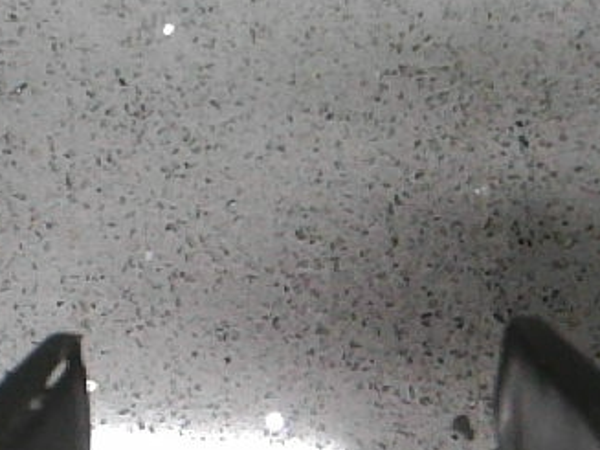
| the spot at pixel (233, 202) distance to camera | 28.9 cm |
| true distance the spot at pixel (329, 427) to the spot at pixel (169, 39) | 13.4 cm |
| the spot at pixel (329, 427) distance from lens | 28.1 cm |
